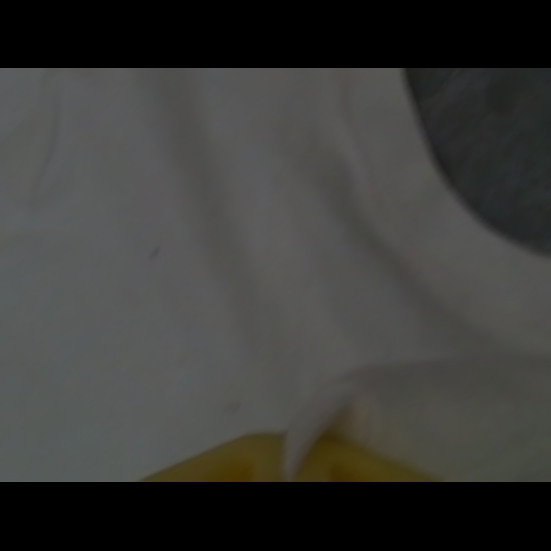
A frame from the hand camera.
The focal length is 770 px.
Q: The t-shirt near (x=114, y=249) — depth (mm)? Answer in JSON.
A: {"value_mm": 320}
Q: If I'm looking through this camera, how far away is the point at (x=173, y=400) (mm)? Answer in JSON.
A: {"value_mm": 294}
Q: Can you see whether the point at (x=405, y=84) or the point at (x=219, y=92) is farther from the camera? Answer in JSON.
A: {"value": "point at (x=219, y=92)"}
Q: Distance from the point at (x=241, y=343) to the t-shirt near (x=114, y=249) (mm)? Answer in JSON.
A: {"value_mm": 75}
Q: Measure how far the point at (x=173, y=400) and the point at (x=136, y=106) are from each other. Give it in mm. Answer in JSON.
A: {"value_mm": 124}
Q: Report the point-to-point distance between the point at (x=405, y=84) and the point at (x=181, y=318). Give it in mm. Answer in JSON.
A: {"value_mm": 121}
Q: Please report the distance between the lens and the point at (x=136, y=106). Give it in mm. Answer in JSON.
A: {"value_mm": 325}
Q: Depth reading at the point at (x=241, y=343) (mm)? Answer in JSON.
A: {"value_mm": 282}
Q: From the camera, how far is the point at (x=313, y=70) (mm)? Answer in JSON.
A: {"value_mm": 280}
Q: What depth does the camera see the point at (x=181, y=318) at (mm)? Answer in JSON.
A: {"value_mm": 297}
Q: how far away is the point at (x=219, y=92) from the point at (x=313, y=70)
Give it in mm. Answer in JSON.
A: {"value_mm": 43}
